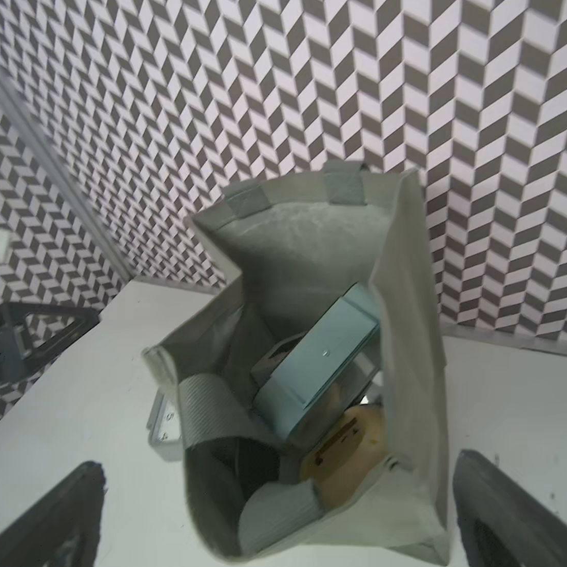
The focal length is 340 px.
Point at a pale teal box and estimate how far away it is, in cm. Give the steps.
Location: (320, 357)
Opposite edges: (299, 342), (338, 375)
Size in the image = √((338 - 299)² + (375 - 342)²) = 51 px
Physical size ≈ 4.0 cm
Depth = focal length · physical size / size in the image = 340 · 4.0 / 51 = 26.7 cm
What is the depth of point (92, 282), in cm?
87.2
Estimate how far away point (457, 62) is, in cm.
32.4
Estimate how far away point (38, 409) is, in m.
0.63
